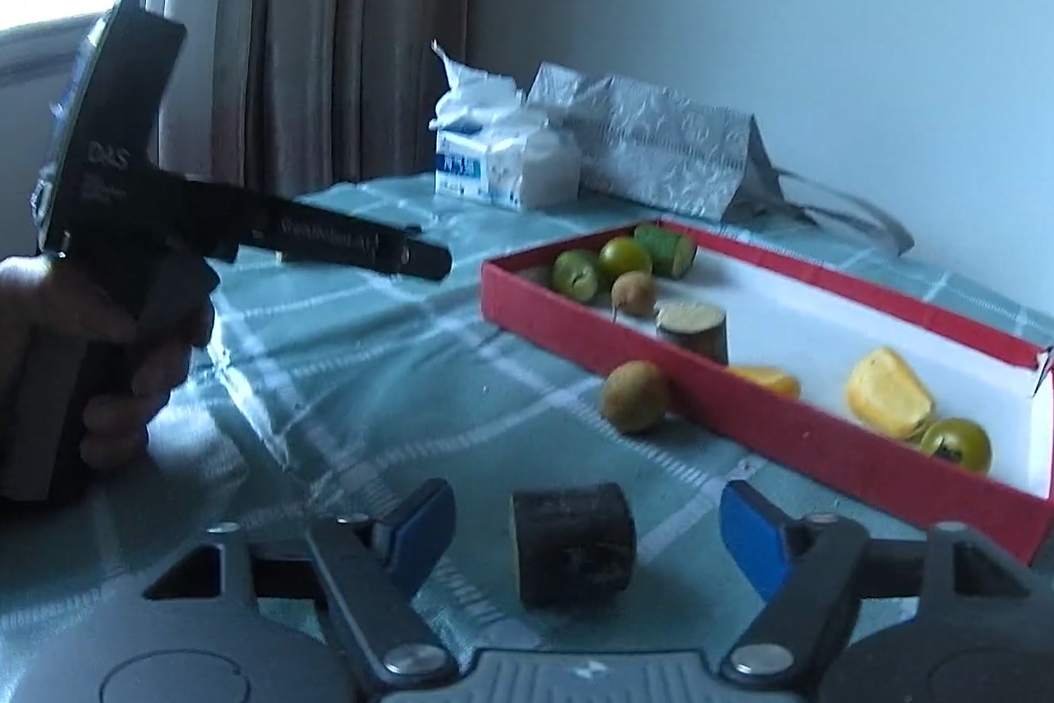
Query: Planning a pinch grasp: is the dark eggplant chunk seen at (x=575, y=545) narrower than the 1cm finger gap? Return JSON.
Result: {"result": false}
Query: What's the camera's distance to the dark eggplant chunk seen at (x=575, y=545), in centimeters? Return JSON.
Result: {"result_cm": 15.8}
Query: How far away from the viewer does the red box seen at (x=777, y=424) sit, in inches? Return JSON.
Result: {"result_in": 9.2}
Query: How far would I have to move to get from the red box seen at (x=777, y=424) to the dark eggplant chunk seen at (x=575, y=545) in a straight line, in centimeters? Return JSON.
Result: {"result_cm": 11.4}
